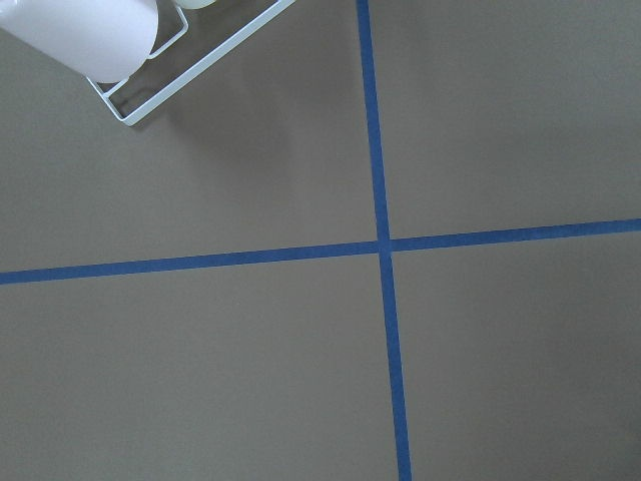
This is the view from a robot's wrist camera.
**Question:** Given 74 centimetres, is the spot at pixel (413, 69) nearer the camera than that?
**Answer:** yes

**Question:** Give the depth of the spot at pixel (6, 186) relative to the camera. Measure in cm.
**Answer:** The depth is 40.1 centimetres.

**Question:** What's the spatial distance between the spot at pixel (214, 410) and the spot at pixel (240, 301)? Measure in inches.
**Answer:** Roughly 3.6 inches.

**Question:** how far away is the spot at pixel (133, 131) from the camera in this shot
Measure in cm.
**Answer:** It's 39.5 centimetres away.

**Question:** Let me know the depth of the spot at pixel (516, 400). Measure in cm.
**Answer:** Roughly 36.3 centimetres from the viewpoint.

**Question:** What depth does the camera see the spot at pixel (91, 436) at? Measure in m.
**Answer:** 0.385 metres.

